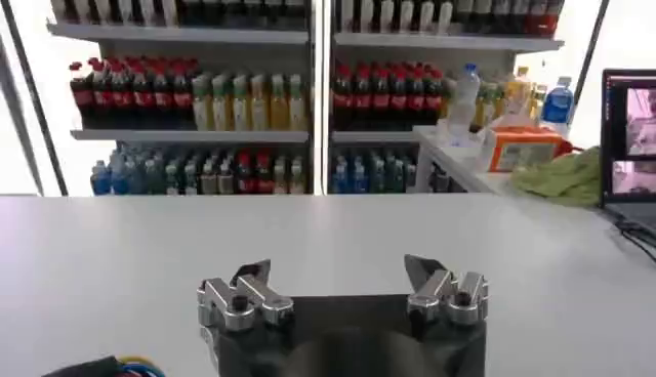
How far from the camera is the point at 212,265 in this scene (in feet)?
1.401

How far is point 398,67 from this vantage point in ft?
4.750

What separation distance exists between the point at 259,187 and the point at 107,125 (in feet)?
2.014

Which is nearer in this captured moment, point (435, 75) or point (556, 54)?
point (435, 75)

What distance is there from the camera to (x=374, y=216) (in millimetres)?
562

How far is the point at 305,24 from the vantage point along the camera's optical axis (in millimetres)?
1224

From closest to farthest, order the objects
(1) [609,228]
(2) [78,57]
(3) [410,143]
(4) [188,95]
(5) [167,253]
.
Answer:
1. (5) [167,253]
2. (1) [609,228]
3. (4) [188,95]
4. (3) [410,143]
5. (2) [78,57]

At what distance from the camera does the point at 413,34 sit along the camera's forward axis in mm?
1230

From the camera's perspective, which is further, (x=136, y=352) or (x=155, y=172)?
(x=155, y=172)

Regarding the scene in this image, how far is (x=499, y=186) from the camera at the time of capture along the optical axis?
705 millimetres

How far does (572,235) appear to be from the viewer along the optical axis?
527 mm

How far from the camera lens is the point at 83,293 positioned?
0.373 meters

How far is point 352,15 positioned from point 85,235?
3.606ft

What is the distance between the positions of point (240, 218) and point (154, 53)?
1.309 meters

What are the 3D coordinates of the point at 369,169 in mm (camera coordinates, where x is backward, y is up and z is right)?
(-1430, 106, 158)

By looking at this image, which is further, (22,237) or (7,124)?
(7,124)

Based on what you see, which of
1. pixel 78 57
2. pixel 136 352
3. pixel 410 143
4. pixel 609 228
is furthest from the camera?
pixel 78 57

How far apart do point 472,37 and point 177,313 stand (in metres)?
1.326

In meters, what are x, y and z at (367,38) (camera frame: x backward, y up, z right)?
(-1.213, 0.561, 0.127)

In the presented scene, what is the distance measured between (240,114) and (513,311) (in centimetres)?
115.7

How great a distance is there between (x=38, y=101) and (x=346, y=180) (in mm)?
1120

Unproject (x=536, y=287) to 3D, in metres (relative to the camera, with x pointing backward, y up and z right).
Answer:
(-0.409, -0.113, 0.249)

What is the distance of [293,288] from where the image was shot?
15.47 inches
